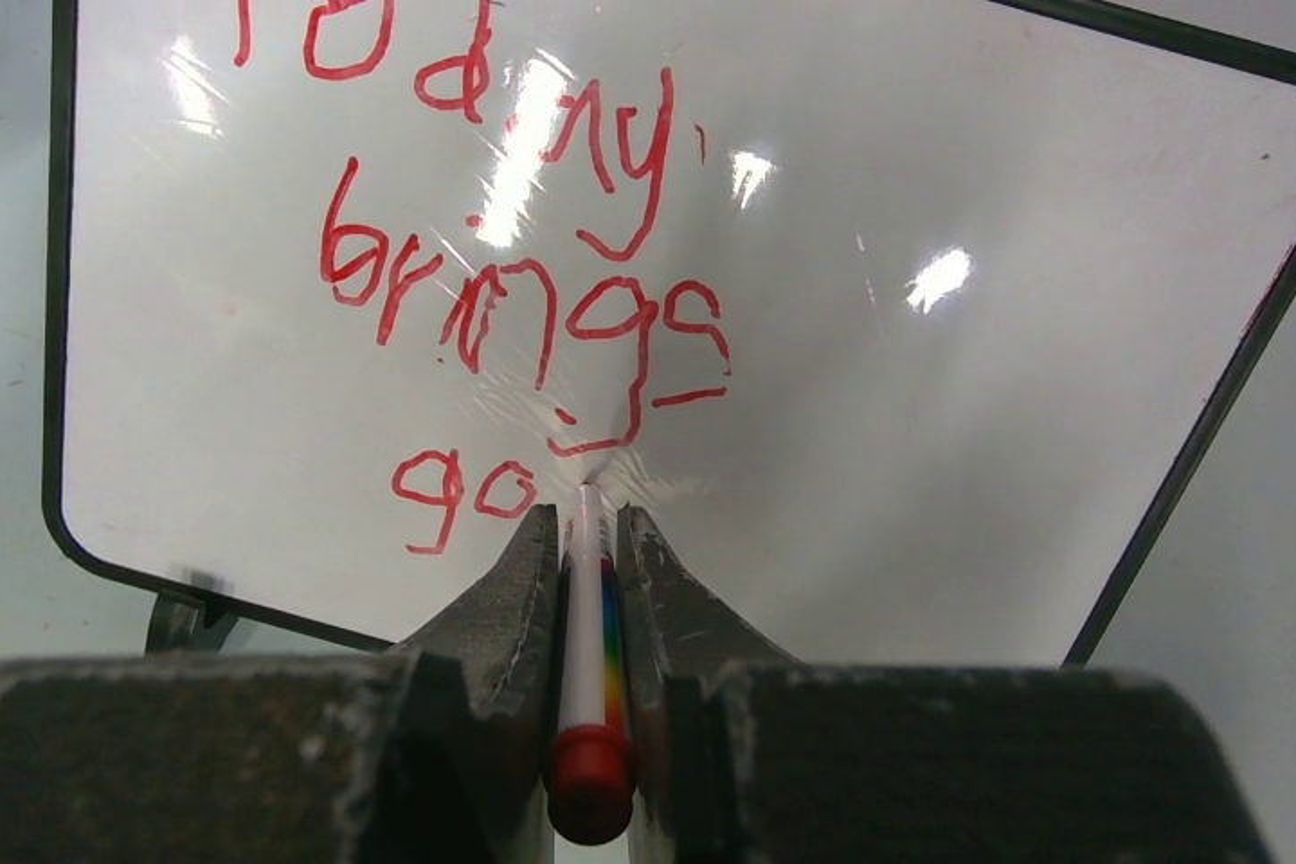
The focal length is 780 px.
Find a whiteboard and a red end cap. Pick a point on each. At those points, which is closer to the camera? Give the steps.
Whiteboard: at (834, 269), depth ≈ 18.6 cm
Red end cap: at (591, 783), depth ≈ 7.5 cm
Comparison: 7.5 < 18.6
Closer to the camera: red end cap
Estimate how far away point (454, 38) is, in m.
0.178
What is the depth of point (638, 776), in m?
0.078
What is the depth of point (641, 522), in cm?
13.0
